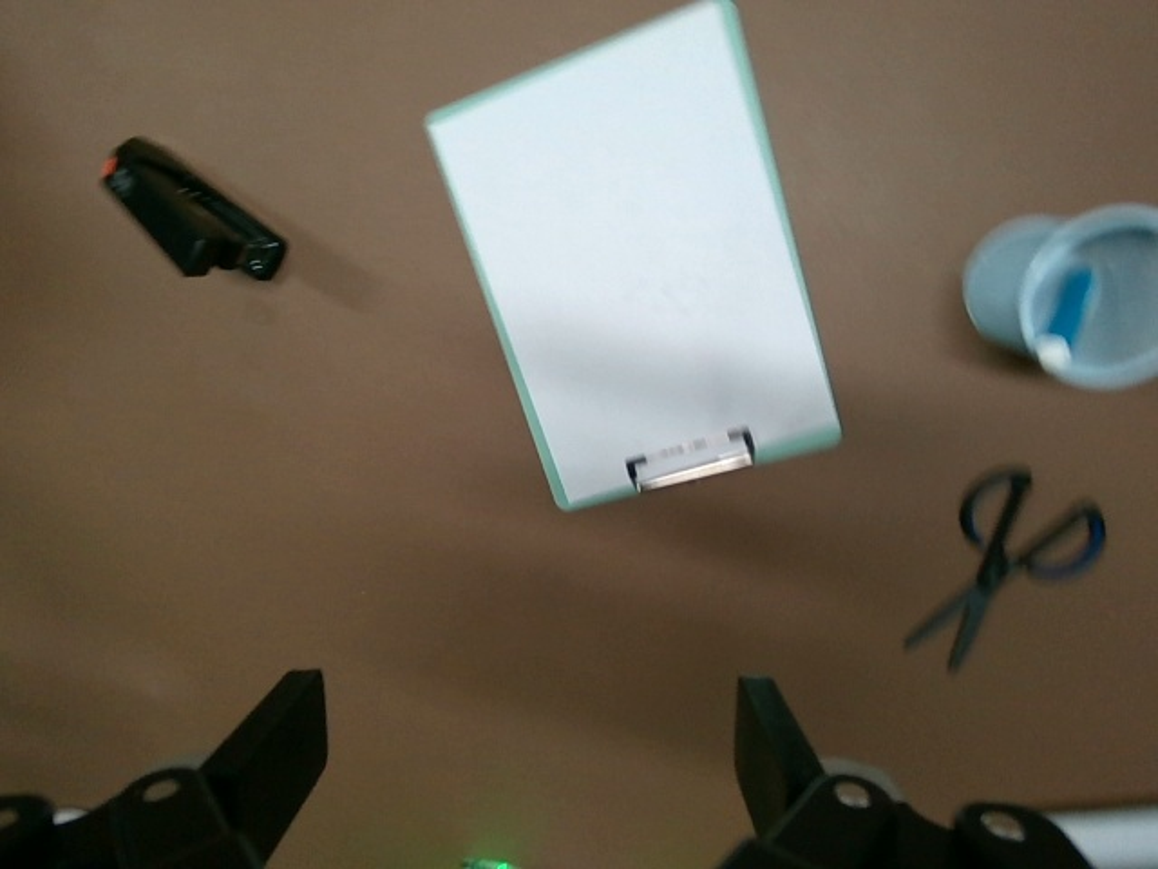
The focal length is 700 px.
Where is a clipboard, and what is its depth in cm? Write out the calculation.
Pixel: (617, 198)
Edge pixels: (578, 53), (683, 480)
Apparent size = √((683 - 578)² + (480 - 53)²) = 440 px
Physical size ≈ 30.9 cm
Depth = focal length · physical size / apparent size = 700 · 30.9 / 440 = 49.2 cm
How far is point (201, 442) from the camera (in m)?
0.60
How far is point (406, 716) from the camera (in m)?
0.64
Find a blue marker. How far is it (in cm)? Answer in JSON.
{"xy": [1059, 335], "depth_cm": 38.1}
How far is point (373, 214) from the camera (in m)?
0.53
